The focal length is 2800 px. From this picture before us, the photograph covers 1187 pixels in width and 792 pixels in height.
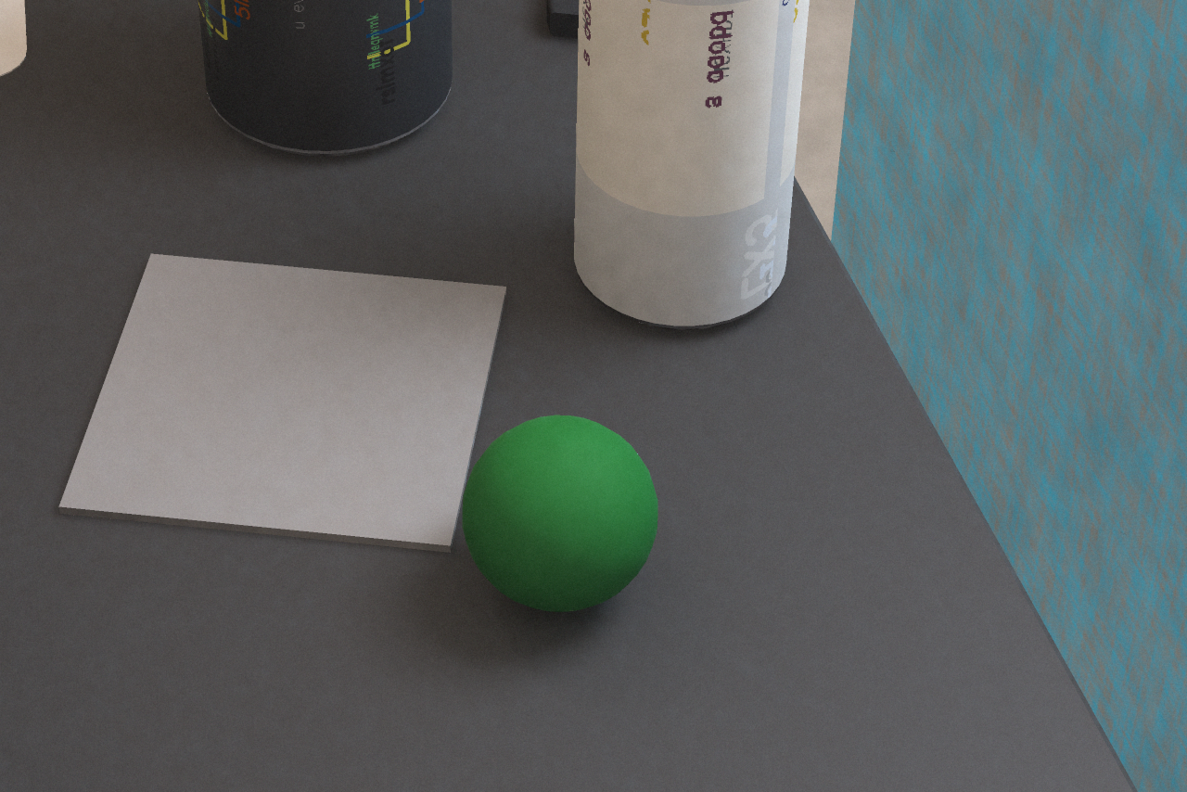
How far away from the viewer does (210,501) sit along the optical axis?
0.638 m

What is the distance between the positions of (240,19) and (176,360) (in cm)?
9.4

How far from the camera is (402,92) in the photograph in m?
0.725

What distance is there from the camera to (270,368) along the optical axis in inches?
26.42

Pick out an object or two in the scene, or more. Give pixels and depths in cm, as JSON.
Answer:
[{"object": "ball", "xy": [559, 513], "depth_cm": 58.9}]

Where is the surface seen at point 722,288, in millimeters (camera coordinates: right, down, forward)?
(31, -26, 675)

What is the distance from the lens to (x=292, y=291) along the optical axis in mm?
692

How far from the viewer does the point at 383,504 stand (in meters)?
0.639

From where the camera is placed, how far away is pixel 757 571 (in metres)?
0.629

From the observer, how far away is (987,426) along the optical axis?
5.336 feet

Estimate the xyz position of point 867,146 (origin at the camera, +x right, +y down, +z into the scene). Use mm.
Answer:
(170, -155, 1737)

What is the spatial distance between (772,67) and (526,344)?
0.316 feet

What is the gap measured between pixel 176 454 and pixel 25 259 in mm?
85

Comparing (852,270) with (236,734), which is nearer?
(236,734)

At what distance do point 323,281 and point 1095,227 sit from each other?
80.1 cm

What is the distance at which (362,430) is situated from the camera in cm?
65.6

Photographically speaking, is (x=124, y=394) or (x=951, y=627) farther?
(x=124, y=394)

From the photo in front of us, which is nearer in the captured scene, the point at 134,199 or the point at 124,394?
the point at 124,394
